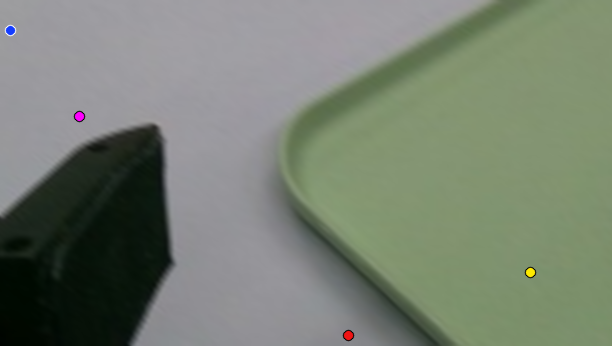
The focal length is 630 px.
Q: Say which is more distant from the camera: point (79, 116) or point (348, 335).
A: point (79, 116)
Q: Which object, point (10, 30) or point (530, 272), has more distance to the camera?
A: point (10, 30)
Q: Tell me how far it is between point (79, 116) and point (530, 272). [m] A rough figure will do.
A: ~0.17m
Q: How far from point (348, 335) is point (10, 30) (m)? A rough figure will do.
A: ~0.20m
